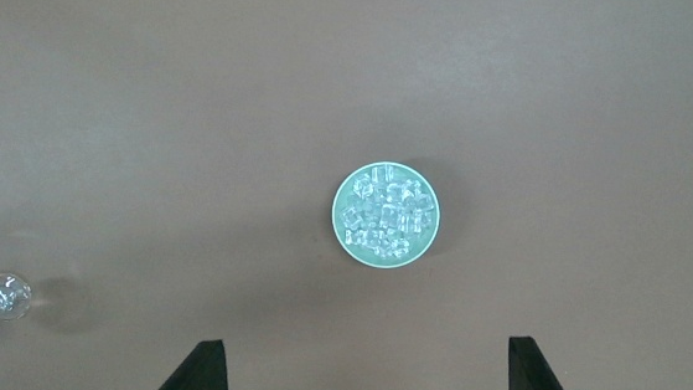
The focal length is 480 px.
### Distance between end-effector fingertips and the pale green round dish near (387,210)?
Right now, the pale green round dish near (387,210) is 44.8 centimetres from the gripper tips.

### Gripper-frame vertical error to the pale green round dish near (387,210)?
In the tool frame, the vertical correction needed to align with the pale green round dish near (387,210) is 4.1 centimetres down.

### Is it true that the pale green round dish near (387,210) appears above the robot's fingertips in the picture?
Yes.

